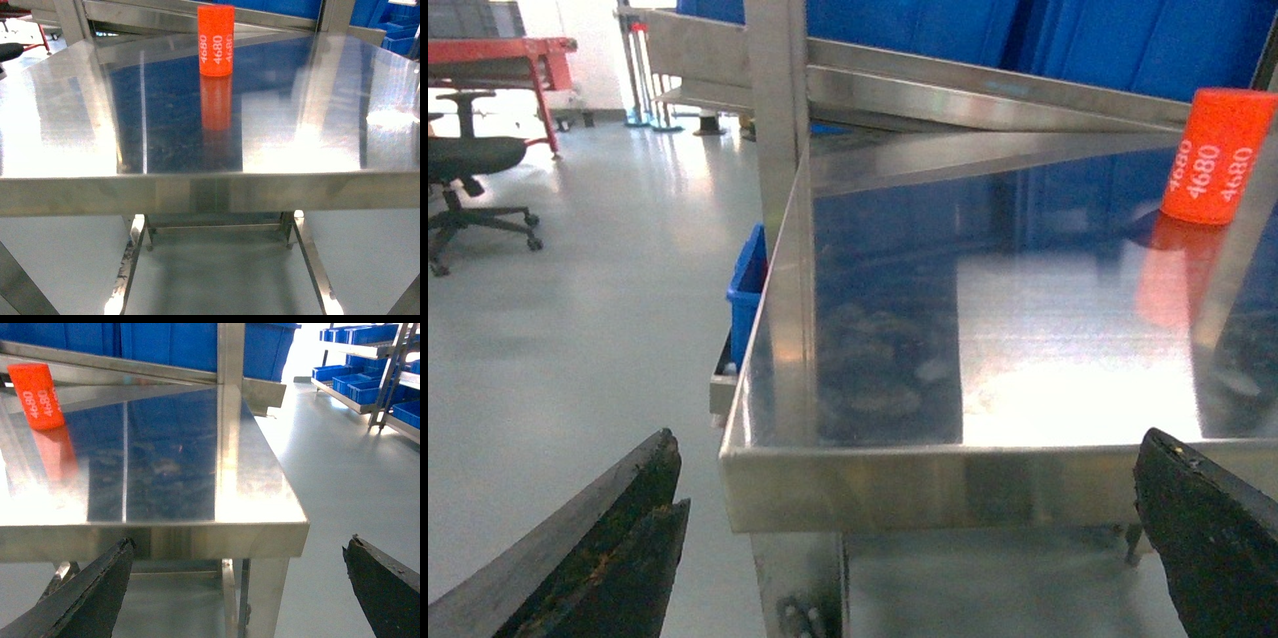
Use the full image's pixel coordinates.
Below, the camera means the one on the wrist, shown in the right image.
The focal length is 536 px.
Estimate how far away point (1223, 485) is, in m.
0.078
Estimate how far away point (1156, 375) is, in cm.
22.4
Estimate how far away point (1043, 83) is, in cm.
69.1
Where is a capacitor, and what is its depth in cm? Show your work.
Location: (1221, 155)
Edge pixels: (1181, 143), (1251, 165)
Span in pixels = sqrt((1251 - 1181)^2 + (165 - 143)^2) = 73 px
Real span ≈ 4.6 cm
Distance = focal length * real span / span in pixels = 536 * 4.6 / 73 = 33.8 cm
